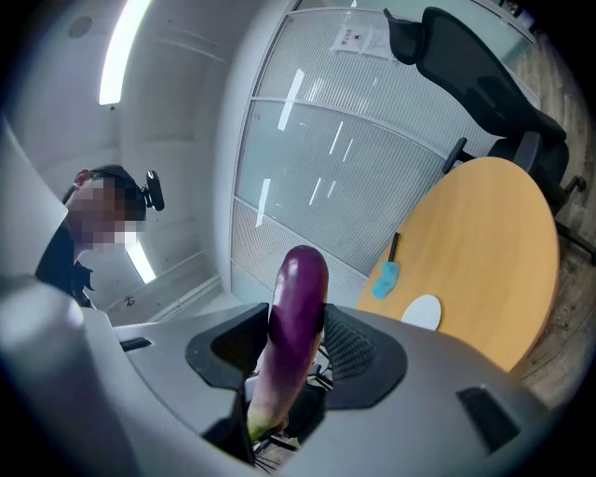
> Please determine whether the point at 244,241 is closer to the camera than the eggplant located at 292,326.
no
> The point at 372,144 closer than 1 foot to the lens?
no
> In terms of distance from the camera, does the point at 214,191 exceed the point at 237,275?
no
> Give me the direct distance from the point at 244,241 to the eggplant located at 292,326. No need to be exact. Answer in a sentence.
Measured in 3D, the distance from the point at 244,241 to the eggplant located at 292,326 is 6 feet.
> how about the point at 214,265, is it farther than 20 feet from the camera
no
